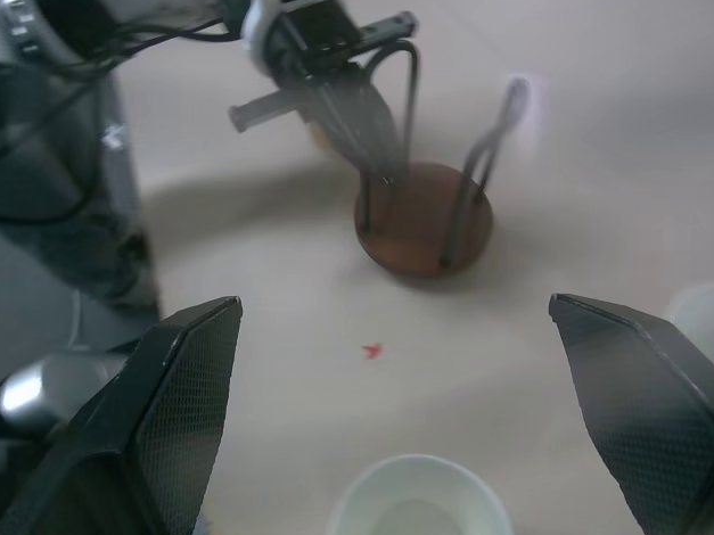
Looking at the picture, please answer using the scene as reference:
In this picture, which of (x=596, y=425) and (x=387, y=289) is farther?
(x=387, y=289)

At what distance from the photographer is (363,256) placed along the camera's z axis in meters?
0.35

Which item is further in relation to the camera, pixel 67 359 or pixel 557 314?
pixel 67 359

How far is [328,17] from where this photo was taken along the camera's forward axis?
246 millimetres

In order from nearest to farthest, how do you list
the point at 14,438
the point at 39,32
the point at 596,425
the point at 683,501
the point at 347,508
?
the point at 683,501 → the point at 596,425 → the point at 347,508 → the point at 39,32 → the point at 14,438

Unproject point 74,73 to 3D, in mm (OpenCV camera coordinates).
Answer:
(-184, -126, 289)

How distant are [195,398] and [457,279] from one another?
0.27 metres

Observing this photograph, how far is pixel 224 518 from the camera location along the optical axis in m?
0.26

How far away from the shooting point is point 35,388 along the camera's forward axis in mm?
362

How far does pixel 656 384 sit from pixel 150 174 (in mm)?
434

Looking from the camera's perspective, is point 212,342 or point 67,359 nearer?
point 212,342

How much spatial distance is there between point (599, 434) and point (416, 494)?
7.28 inches

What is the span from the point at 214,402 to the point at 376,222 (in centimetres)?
26.3

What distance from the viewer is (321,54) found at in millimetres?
237

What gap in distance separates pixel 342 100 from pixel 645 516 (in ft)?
0.74

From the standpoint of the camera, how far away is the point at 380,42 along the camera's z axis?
25.5 centimetres

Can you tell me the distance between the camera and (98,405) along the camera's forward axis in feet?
0.20

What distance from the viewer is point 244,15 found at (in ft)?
0.89

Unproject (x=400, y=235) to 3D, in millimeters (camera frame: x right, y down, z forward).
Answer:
(32, -24, 331)

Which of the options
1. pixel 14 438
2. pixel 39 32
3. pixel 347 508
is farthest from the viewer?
pixel 14 438

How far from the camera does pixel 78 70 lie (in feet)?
0.94

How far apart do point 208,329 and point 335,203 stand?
30.3 centimetres

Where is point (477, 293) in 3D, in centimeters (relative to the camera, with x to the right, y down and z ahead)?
(8.6, 1.8, 32.2)
